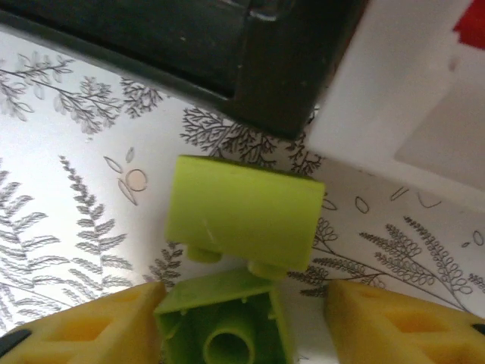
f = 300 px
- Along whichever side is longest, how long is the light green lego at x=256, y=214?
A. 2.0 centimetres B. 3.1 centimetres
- B
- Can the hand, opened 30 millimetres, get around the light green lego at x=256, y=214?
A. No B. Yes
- B
